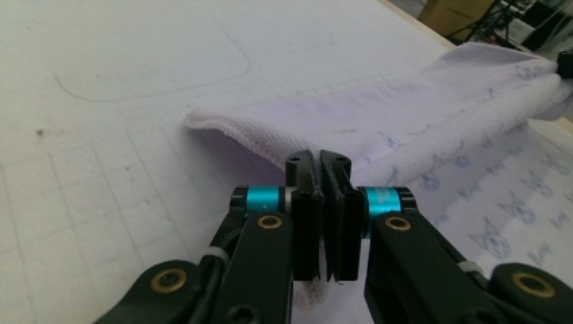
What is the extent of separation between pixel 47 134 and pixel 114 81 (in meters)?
0.059

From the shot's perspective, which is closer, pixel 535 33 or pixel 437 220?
pixel 437 220

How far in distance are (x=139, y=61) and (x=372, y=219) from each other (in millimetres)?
220

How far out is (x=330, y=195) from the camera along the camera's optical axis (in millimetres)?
87

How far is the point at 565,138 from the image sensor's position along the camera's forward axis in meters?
0.348

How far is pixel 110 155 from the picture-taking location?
0.542ft

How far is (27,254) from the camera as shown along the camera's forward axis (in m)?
0.124

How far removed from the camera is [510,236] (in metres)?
0.212

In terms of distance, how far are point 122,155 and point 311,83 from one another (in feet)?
0.562

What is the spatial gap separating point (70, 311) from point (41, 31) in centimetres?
21.0

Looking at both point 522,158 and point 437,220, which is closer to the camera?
point 437,220

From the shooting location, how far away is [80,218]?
0.139m

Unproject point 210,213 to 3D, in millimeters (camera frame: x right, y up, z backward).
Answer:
(-42, -28, -159)

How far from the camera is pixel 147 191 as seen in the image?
0.517ft

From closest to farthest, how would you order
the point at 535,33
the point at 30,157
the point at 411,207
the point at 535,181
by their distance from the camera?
the point at 411,207, the point at 30,157, the point at 535,181, the point at 535,33

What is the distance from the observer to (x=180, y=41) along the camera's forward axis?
0.258 m

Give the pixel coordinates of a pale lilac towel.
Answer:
(418, 115)

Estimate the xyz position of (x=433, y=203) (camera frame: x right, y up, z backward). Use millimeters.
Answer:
(107, -30, -213)
